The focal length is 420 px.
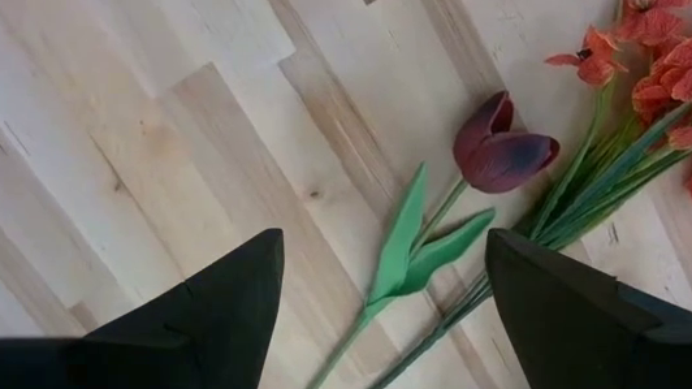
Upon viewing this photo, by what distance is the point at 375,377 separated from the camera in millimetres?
285

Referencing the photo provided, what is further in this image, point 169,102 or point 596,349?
point 169,102

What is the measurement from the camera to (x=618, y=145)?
20.8 cm

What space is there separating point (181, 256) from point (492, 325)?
201 mm

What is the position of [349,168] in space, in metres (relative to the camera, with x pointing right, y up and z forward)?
(0.002, 0.015, 0.244)

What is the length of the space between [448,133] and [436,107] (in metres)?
0.016

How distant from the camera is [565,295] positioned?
0.247 feet

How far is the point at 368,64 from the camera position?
8.88 inches

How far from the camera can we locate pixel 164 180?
10.03 inches

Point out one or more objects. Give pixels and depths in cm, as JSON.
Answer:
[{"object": "maroon tulip", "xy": [502, 152], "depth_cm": 20.5}]

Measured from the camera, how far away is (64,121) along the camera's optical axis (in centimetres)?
24.9

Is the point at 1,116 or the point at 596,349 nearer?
the point at 596,349

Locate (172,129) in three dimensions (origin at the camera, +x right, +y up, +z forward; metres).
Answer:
(-0.101, 0.038, 0.245)

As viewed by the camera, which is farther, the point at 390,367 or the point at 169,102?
the point at 390,367

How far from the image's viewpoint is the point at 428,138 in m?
0.235

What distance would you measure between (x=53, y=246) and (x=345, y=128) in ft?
0.669

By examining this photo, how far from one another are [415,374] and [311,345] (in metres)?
0.071

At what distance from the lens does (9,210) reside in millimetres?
269
